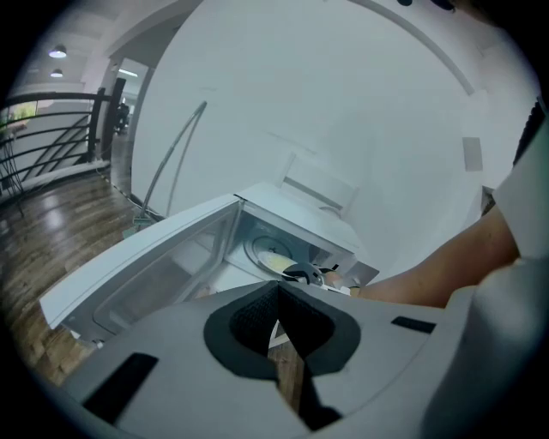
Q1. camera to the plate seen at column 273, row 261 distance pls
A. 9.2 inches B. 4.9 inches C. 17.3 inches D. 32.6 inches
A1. C

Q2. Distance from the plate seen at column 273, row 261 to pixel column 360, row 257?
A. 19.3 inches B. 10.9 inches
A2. B

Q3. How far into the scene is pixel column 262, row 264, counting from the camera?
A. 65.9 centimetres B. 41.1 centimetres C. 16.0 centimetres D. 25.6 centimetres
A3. B

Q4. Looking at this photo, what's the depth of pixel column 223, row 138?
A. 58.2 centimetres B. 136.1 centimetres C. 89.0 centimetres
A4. A

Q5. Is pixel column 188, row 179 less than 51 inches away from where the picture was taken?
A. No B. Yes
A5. B

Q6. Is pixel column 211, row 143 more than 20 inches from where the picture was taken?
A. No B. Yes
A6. B

